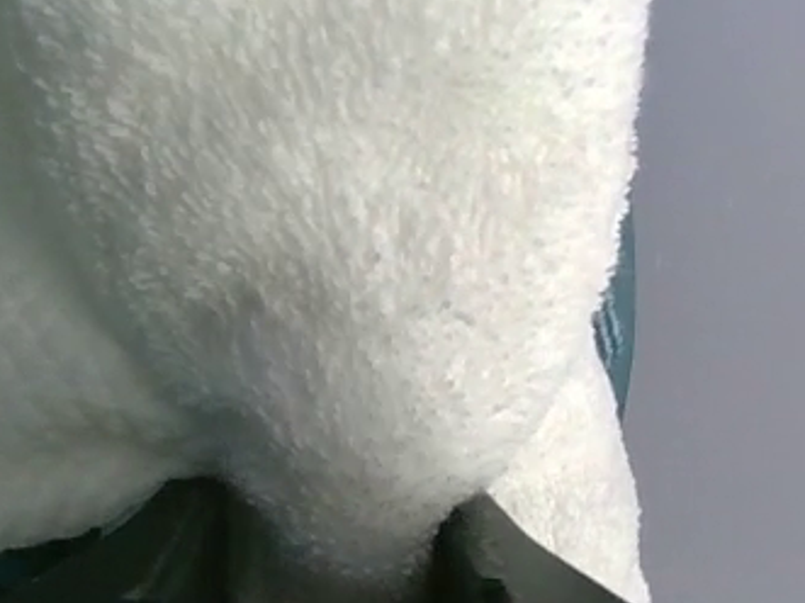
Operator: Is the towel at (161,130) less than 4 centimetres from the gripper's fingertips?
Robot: No.
